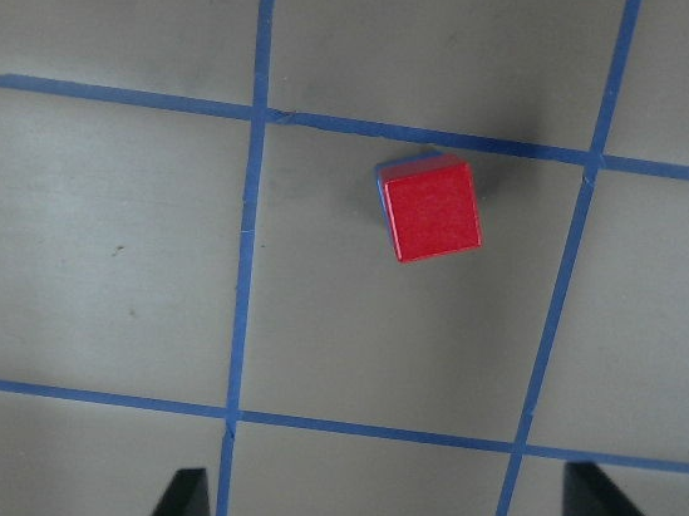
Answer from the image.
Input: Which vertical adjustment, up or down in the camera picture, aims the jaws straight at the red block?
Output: up
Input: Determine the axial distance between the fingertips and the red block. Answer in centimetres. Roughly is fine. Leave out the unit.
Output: 17
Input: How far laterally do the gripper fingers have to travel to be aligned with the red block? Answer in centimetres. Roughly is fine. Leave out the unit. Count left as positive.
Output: -4
